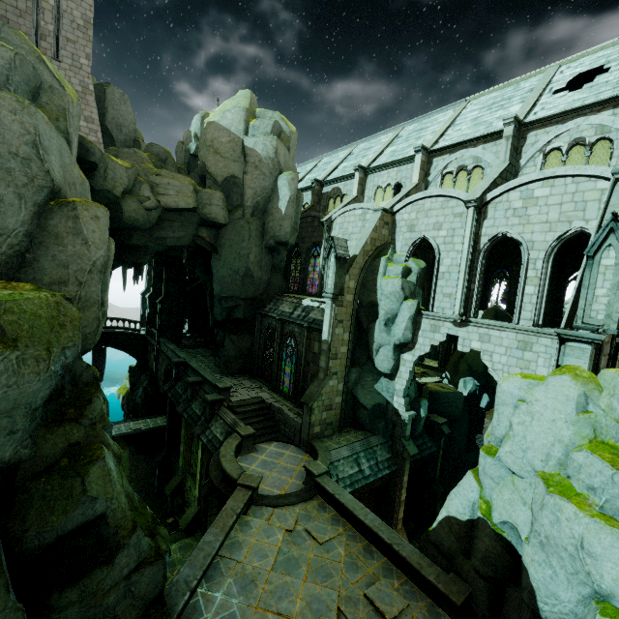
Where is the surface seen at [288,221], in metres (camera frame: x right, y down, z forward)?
(-1.65, -7.01, 24.50)

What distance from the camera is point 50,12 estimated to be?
58.9 feet

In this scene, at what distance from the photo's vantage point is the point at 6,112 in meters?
8.66

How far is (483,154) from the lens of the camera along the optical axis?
1970cm

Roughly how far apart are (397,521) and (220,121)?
3199cm

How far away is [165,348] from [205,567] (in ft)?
88.2

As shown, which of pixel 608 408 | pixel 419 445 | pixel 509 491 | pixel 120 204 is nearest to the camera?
pixel 608 408

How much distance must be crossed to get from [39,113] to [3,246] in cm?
421

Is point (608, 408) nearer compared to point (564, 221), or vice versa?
point (608, 408)

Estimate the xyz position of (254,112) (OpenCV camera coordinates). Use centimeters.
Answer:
(-461, -1660, 2611)

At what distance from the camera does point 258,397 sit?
22.9 metres

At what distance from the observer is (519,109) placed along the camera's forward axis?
1878 cm

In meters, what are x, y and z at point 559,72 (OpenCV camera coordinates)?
(16.11, -15.30, 19.94)

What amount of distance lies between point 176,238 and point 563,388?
23127mm

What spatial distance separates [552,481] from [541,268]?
981 cm

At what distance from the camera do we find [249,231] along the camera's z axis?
23766 millimetres

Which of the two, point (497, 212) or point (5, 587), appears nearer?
point (5, 587)

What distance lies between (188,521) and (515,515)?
2031 centimetres

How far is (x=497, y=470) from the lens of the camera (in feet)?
34.3

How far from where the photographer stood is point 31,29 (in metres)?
17.5

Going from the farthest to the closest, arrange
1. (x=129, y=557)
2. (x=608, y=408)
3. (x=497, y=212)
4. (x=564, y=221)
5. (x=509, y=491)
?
(x=497, y=212), (x=564, y=221), (x=509, y=491), (x=608, y=408), (x=129, y=557)

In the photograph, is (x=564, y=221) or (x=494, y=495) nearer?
(x=494, y=495)

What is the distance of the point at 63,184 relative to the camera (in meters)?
10.6
